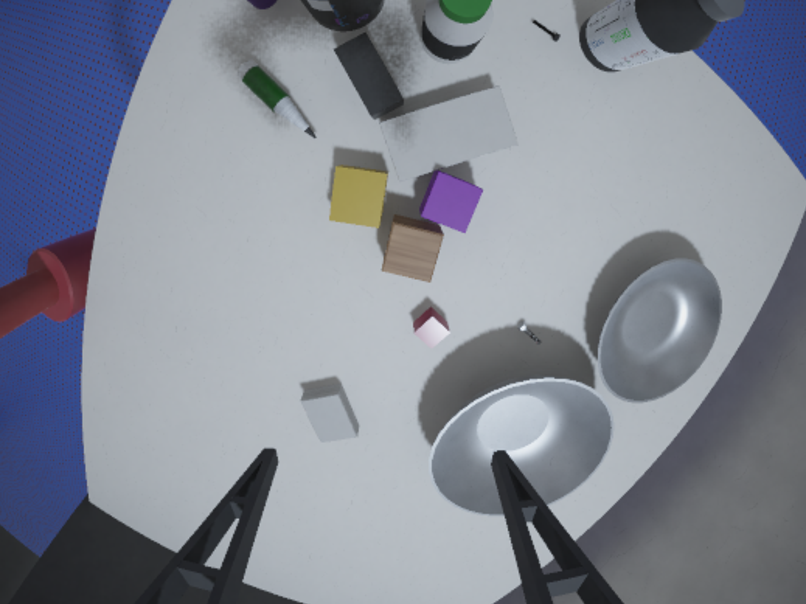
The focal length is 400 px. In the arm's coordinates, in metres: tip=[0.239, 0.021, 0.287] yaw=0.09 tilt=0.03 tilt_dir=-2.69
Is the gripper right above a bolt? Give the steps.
Bolt: at (527, 331)
Going straight down, the gripper lands at: (396, 269)
Offset right in the image ≈ 0.120 m
Offset up in the image ≈ -0.057 m
Image right, in the arm's axes = (cos(yaw), sin(yaw)) = (cos(0.09), sin(0.09)) = (0.996, 0.090)
Image up, in the arm's axes = (-sin(yaw), cos(yaw)) = (-0.090, 0.996)
Move = offset right * image right + offset up * image up = 0.120 * (0.996, 0.090) + (-0.057) * (-0.090, 0.996) = (0.125, -0.046) m
Target = tip + move = (0.239, 0.021) + (0.125, -0.046) = (0.364, -0.025) m
Distance to move = sqrt(0.125^2 + (-0.046)^2) = 0.133 m
Lined up (within 0.02 m)? 0.133 >= 0.02, so no
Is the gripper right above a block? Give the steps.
Block: at (430, 328)
Going straight down, the gripper lands at: (396, 269)
Offset right in the image ≈ 0.030 m
Offset up in the image ≈ -0.045 m
Image right, in the arm's axes = (cos(yaw), sin(yaw)) = (cos(0.09), sin(0.09)) = (0.996, 0.090)
Image up, in the arm's axes = (-sin(yaw), cos(yaw)) = (-0.090, 0.996)
Move = offset right * image right + offset up * image up = 0.030 * (0.996, 0.090) + (-0.045) * (-0.090, 0.996) = (0.034, -0.042) m
Target = tip + move = (0.239, 0.021) + (0.034, -0.042) = (0.273, -0.021) m
Distance to move = sqrt(0.034^2 + (-0.042)^2) = 0.054 m
Lined up (within 0.02 m)? 0.054 >= 0.02, so no
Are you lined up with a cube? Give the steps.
Cube: at (412, 249)
Going straight down, the gripper lands at: (396, 269)
Offset right in the image ≈ 0.013 m
Offset up in the image ≈ 0.028 m
Image right, in the arm's axes = (cos(yaw), sin(yaw)) = (cos(0.09), sin(0.09)) = (0.996, 0.090)
Image up, in the arm's axes = (-sin(yaw), cos(yaw)) = (-0.090, 0.996)
Move = offset right * image right + offset up * image up = 0.013 * (0.996, 0.090) + 0.028 * (-0.090, 0.996) = (0.010, 0.029) m
Target = tip + move = (0.239, 0.021) + (0.010, 0.029) = (0.249, 0.050) m
Distance to move = sqrt(0.010^2 + 0.029^2) = 0.031 m
Lined up (within 0.02 m)? 0.031 >= 0.02, so no
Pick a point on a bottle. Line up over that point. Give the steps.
Bottle: at (457, 17)
Going straight down, the gripper lands at: (396, 269)
Offset right in the image ≈ 0.036 m
Offset up in the image ≈ 0.180 m
Image right, in the arm's axes = (cos(yaw), sin(yaw)) = (cos(0.09), sin(0.09)) = (0.996, 0.090)
Image up, in the arm's axes = (-sin(yaw), cos(yaw)) = (-0.090, 0.996)
Move = offset right * image right + offset up * image up = 0.036 * (0.996, 0.090) + 0.180 * (-0.090, 0.996) = (0.020, 0.183) m
Target = tip + move = (0.239, 0.021) + (0.020, 0.183) = (0.259, 0.204) m
Distance to move = sqrt(0.020^2 + 0.183^2) = 0.184 m
Lined up before the move (within 0.02 m)? 0.184 >= 0.02, so no
